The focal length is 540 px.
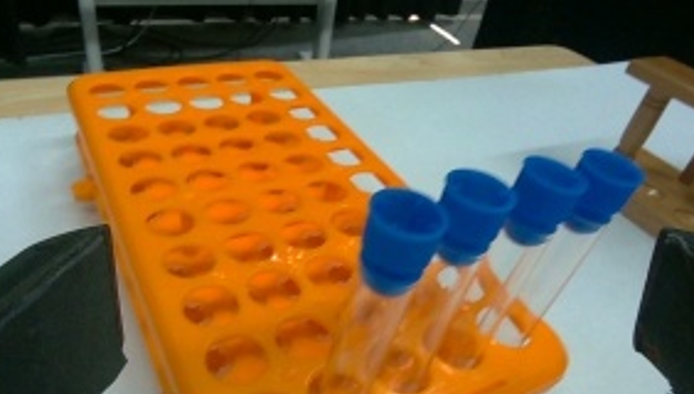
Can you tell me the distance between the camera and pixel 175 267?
0.601 feet

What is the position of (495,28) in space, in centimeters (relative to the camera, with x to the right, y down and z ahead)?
(41.6, -47.1, 154.3)

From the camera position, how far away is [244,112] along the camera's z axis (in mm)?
276

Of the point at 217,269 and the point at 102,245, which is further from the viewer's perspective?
the point at 217,269

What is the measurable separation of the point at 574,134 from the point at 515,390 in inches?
12.38

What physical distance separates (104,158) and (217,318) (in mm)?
99

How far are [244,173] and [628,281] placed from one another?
0.701ft

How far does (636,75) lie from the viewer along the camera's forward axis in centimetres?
32.5

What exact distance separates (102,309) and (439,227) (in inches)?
2.50

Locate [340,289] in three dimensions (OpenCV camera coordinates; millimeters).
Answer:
(-2, 33, 187)

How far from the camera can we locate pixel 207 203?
0.212 m

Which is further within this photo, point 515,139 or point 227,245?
point 515,139

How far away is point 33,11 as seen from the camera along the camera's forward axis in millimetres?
1870

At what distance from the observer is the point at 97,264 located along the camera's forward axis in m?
0.077

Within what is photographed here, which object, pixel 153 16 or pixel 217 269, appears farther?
pixel 153 16

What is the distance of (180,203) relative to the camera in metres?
0.209

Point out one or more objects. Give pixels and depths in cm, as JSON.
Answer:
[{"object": "orange tube rack", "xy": [212, 215], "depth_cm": 21.1}]

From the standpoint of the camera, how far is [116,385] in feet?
0.634
